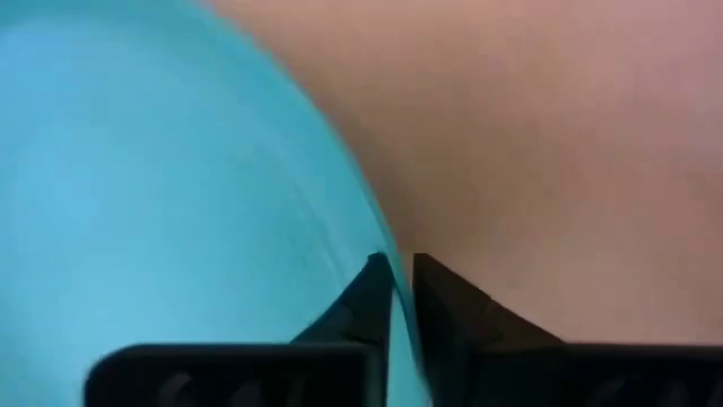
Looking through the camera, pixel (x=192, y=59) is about 12 centimetres away.
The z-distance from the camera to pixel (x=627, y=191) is 10 centimetres.
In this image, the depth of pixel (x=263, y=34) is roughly 11 centimetres.
